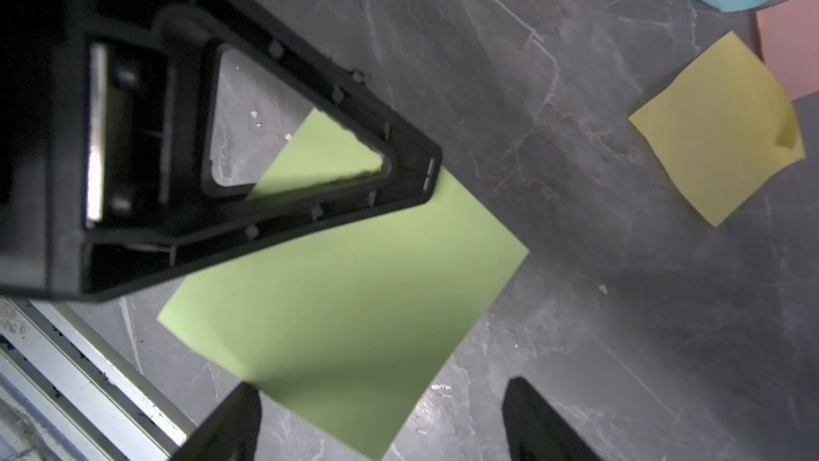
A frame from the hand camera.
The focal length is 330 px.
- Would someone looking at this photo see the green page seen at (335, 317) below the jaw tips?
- No.
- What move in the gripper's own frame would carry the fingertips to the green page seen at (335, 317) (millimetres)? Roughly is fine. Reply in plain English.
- Estimate: 10 millimetres left, 21 millimetres up and 8 millimetres forward.
